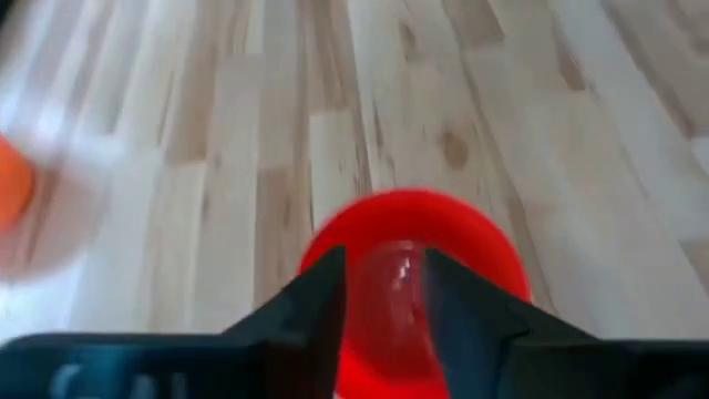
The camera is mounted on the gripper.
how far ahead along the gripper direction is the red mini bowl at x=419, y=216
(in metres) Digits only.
0.106
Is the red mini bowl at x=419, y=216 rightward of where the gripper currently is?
yes
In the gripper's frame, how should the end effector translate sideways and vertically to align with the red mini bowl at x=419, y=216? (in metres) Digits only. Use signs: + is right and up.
[0.027, -0.027]
